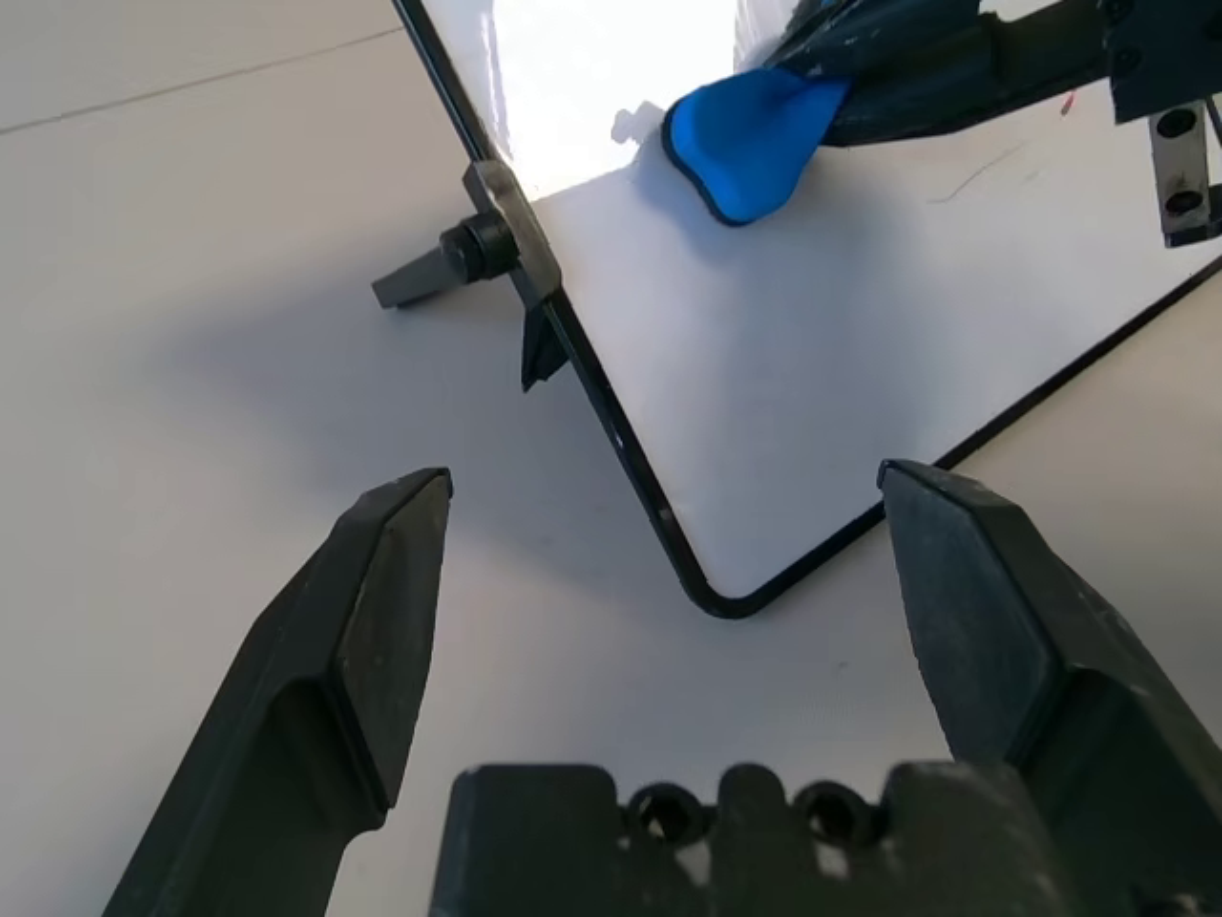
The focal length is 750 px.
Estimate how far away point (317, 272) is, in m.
0.156
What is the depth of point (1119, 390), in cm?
15.4
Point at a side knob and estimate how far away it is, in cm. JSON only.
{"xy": [453, 255], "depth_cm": 8.5}
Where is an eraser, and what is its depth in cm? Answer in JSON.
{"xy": [747, 138], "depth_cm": 9.6}
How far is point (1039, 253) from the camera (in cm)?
12.8
